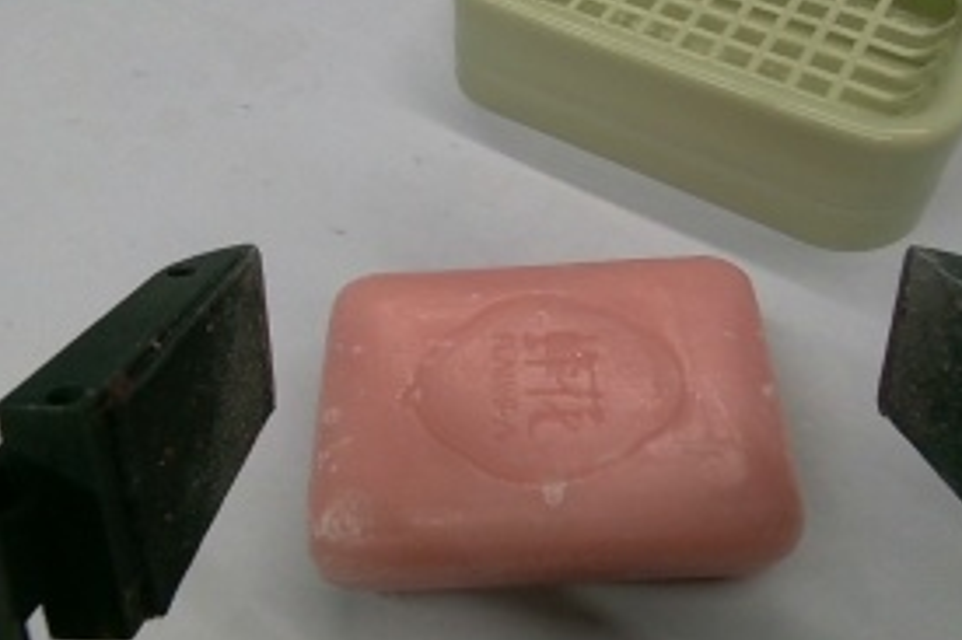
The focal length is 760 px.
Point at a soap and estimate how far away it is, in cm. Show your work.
Position in the image: (550, 417)
Edges: (315, 435), (780, 413)
Size in pixels = sqrt((780 - 315)^2 + (435 - 413)^2) = 466 px
True size ≈ 7.4 cm
Distance from the camera = focal length * true size / size in pixels = 760 * 7.4 / 466 = 12.1 cm
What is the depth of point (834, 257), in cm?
16.8
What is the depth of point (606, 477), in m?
0.114
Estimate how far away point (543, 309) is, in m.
0.130
